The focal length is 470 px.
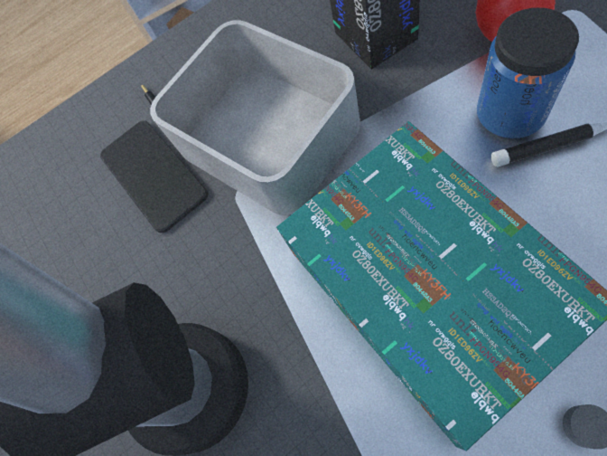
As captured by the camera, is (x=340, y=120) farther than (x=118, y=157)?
No

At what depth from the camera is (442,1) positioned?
1.865 ft

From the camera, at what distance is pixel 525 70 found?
390 mm

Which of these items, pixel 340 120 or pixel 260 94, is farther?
pixel 260 94

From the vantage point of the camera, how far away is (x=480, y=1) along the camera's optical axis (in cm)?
49.3

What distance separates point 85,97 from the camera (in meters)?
0.621

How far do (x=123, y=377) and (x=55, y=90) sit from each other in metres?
1.670

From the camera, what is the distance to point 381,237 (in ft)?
1.274

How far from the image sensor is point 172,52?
62.2 cm

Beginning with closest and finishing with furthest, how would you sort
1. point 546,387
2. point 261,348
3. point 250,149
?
1. point 546,387
2. point 261,348
3. point 250,149

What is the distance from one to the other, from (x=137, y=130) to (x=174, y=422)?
1.137 ft

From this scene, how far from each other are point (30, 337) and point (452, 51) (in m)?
0.504

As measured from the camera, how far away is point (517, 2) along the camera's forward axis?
465 mm

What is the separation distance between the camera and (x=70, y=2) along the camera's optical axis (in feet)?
5.961

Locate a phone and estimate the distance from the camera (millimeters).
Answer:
[154,176], 540 millimeters

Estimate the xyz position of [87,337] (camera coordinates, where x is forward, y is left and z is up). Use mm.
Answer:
(258, 117, -59)

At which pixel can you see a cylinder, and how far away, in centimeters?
[589,426], 35.4 centimeters

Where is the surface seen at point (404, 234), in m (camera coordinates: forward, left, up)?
(0.385, -0.084, -0.006)

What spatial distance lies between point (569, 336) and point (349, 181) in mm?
209

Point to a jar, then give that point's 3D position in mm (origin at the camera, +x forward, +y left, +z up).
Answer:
[526, 71], at (391, -189, 133)

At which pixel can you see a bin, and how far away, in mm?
(260, 114), 551 mm
